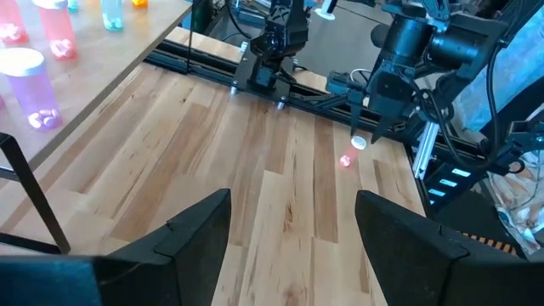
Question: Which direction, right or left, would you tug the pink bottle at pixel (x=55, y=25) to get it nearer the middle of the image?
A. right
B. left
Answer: A

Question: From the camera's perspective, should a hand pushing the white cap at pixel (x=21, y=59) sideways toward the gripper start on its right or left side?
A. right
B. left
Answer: B

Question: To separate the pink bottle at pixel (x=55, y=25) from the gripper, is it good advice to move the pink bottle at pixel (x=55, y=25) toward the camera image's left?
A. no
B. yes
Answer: B

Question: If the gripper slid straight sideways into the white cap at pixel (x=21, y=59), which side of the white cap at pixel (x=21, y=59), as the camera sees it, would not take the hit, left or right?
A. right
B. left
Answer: B

